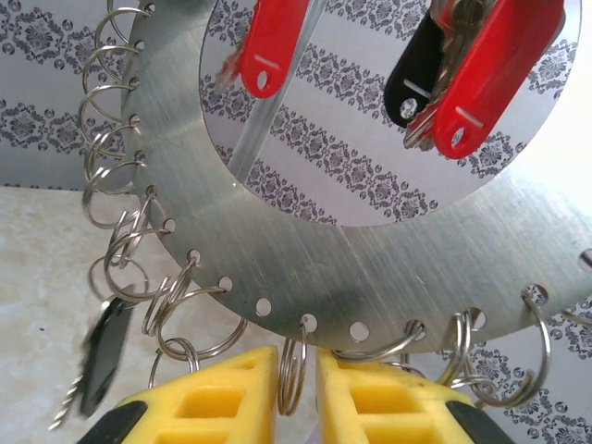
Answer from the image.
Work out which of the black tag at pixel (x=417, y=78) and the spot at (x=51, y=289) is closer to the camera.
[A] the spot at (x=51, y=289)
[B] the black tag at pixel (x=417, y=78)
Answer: [B]
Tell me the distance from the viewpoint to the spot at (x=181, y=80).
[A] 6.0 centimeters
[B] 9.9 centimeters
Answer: [B]
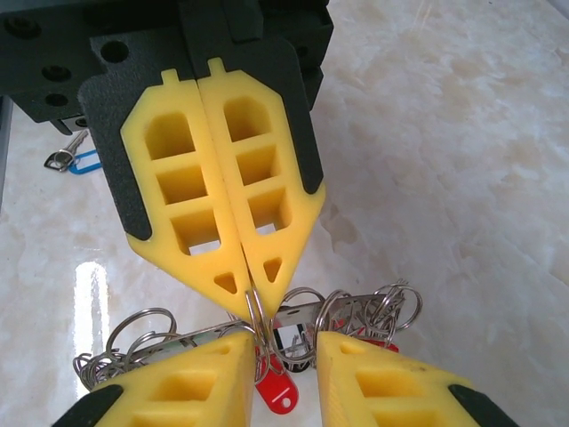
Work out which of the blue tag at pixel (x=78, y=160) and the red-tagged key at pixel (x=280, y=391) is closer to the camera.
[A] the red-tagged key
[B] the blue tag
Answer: [A]
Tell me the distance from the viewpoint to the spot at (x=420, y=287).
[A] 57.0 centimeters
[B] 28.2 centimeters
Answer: [B]
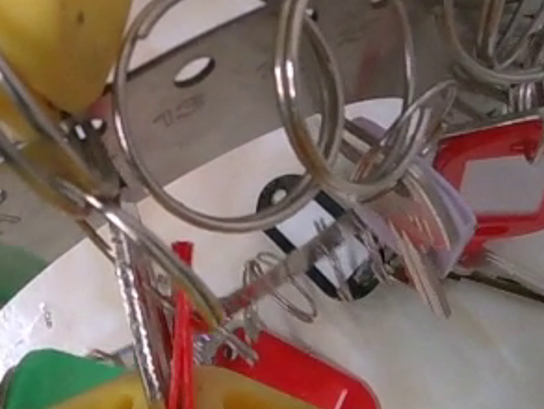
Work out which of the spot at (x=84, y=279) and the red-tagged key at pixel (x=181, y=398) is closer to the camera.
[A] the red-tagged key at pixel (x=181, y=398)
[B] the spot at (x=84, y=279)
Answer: [A]
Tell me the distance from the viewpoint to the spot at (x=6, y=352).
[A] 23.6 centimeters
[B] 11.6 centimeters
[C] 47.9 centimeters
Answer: [A]
